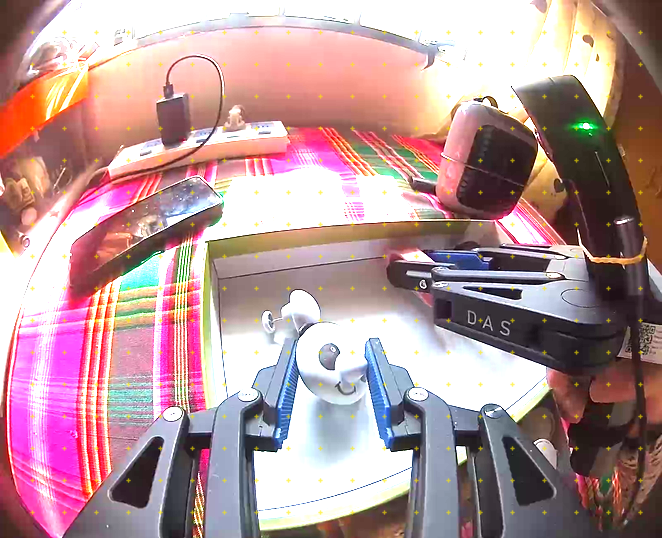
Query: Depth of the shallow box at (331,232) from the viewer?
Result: about 16.0 centimetres
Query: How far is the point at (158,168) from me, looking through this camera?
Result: about 25.0 centimetres
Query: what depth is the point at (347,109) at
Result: about 42.3 centimetres
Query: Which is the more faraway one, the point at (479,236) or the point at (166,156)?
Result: the point at (166,156)
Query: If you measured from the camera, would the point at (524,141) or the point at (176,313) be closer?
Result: the point at (176,313)
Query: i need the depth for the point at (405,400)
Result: about 7.4 centimetres
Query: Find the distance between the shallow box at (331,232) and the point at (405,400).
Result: about 11.4 centimetres
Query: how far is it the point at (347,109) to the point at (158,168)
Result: about 36.4 centimetres
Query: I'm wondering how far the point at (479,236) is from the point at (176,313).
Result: about 25.8 centimetres
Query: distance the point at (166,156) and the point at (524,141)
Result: about 42.0 centimetres
